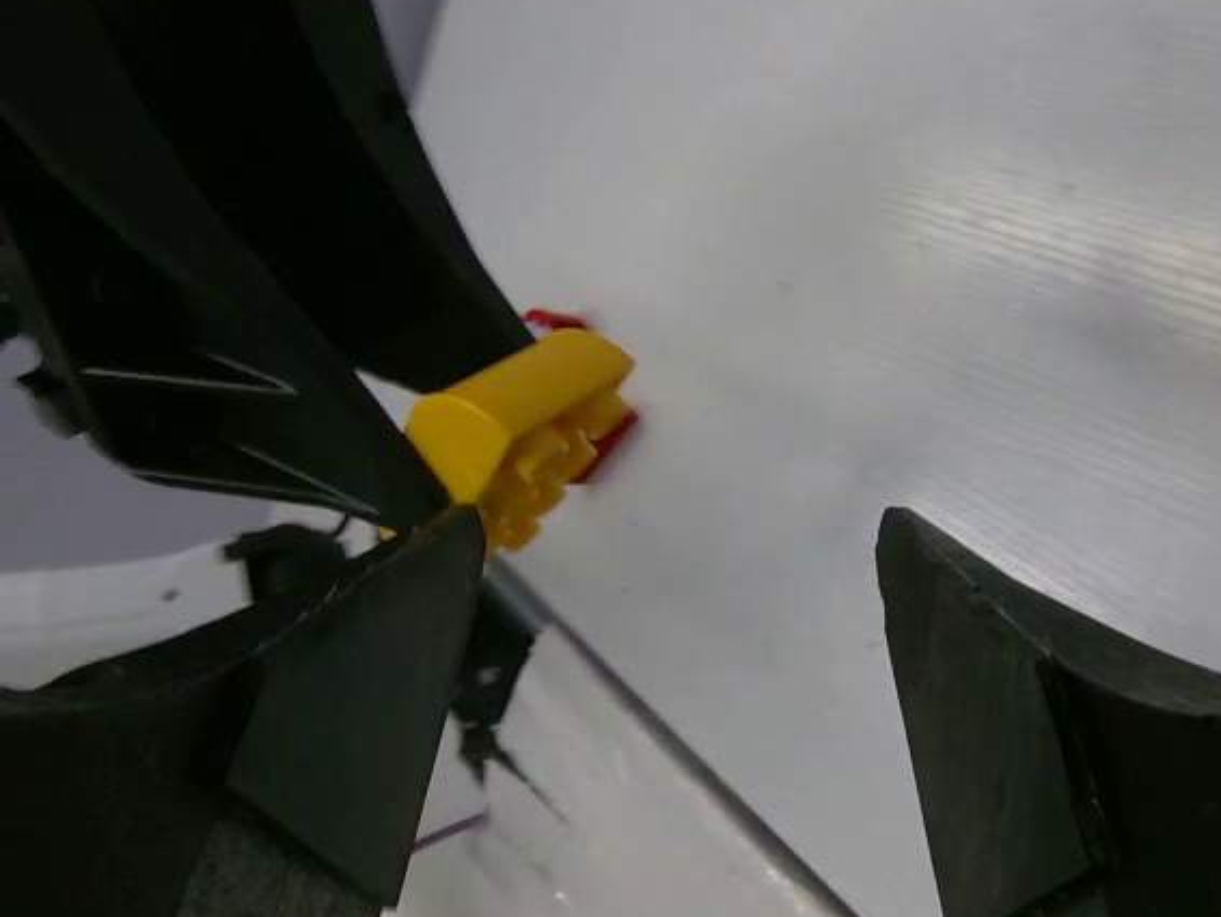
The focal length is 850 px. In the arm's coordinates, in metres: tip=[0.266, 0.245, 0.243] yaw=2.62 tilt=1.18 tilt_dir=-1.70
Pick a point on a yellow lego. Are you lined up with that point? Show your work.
Yellow lego: pixel (505, 434)
Spot straight below the gripper: (1110, 534)
Gap right in the picture: about -0.009 m
Gap up in the picture: about 0.014 m
Picture right, in the arm's axes = (cos(yaw), sin(yaw)) = (cos(2.62), sin(2.62)) = (-0.867, 0.498)
Picture up, in the arm's axes = (-sin(yaw), cos(yaw)) = (-0.498, -0.867)
Move = gap right * picture right + gap up * picture up = -0.009 * (-0.867, 0.498) + 0.014 * (-0.498, -0.867) = (0.001, -0.017) m
Target = tip + move = (0.266, 0.245) + (0.001, -0.017) = (0.267, 0.228) m
Length of the move = sqrt(0.001^2 + (-0.017)^2) = 0.017 m
Lined up (within 0.02 m)? 0.017 < 0.02, so yes
